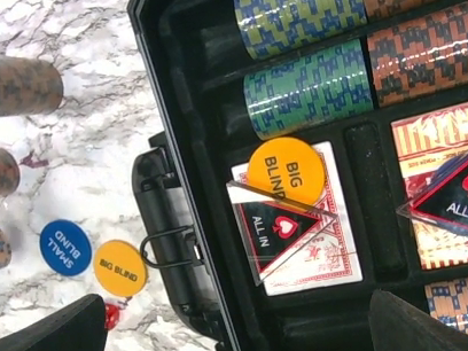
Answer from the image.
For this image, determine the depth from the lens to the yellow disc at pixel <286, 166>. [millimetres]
Approximately 276 millimetres.
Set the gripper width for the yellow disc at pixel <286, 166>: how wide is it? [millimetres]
47 millimetres or so.
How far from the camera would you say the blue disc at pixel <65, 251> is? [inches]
About 14.7 inches from the camera.
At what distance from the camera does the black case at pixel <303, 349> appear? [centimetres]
I'd estimate 32.0 centimetres.
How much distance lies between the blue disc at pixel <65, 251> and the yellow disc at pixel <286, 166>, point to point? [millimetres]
They're about 209 millimetres apart.
